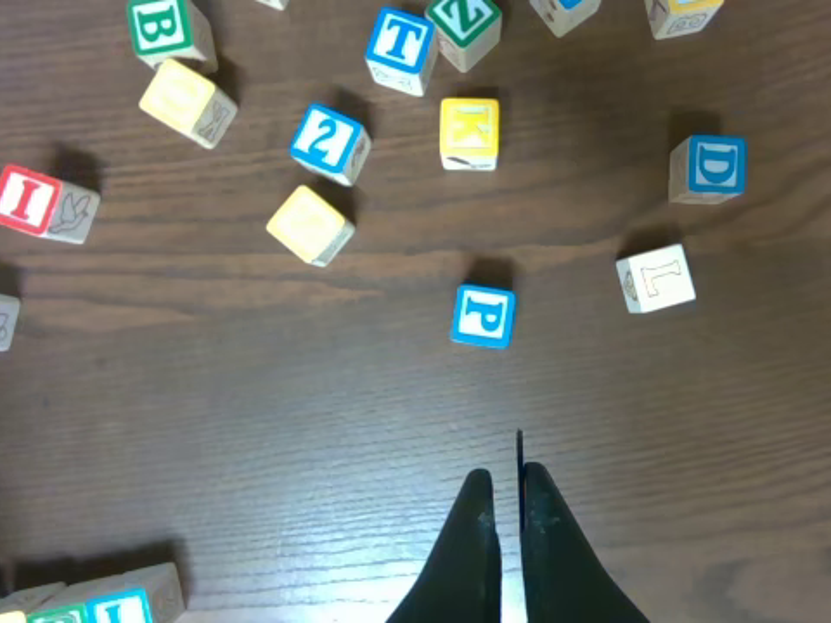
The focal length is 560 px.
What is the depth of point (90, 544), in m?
0.312
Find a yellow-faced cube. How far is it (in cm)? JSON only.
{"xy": [470, 115], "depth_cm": 29.3}
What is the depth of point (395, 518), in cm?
31.9
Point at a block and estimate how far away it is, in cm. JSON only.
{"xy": [400, 54], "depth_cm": 29.3}
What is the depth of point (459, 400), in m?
0.322
